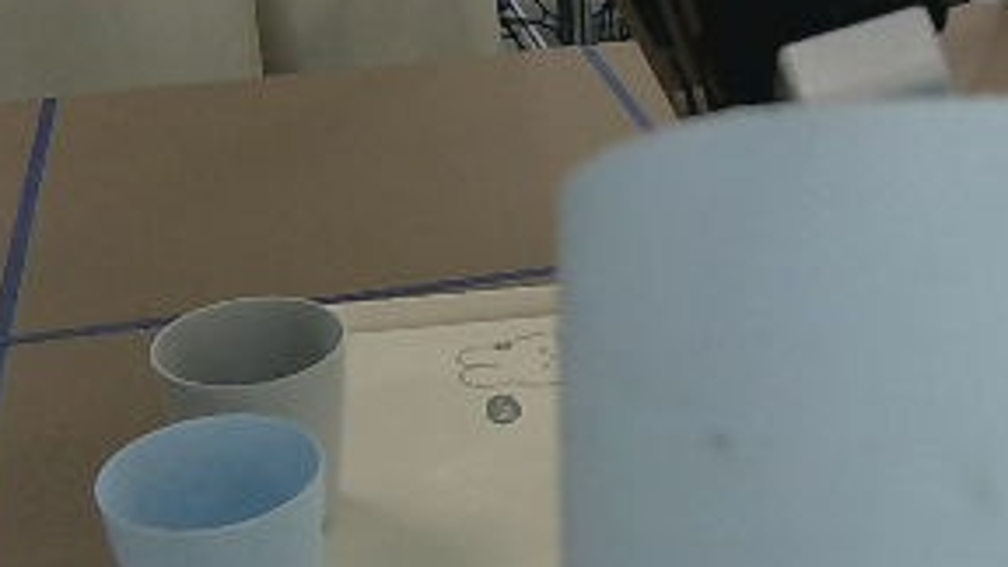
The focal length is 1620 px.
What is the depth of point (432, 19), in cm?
181.8
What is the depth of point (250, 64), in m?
1.767
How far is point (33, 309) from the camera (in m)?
0.872
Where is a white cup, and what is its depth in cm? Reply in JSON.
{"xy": [211, 502], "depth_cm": 59.7}
